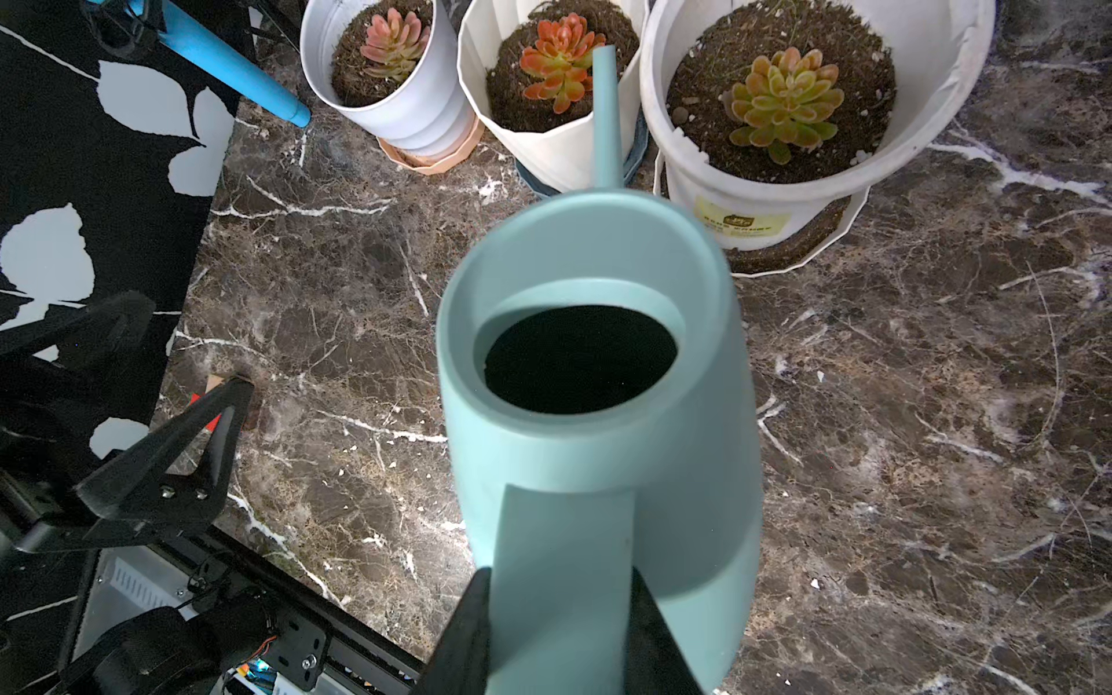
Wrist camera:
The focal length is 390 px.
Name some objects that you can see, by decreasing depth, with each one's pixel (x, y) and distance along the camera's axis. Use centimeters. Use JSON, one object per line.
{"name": "blue tube", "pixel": [183, 35], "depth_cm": 35.9}
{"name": "white plastic flower pot", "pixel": [430, 116], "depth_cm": 34.7}
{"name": "succulent plant", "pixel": [396, 44], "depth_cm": 33.7}
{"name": "white plastic flower pot", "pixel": [560, 157], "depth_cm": 29.7}
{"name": "succulent plant", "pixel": [561, 57], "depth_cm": 28.7}
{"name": "succulent plant", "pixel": [788, 98], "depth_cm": 23.5}
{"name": "white plastic flower pot", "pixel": [939, 48], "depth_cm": 20.8}

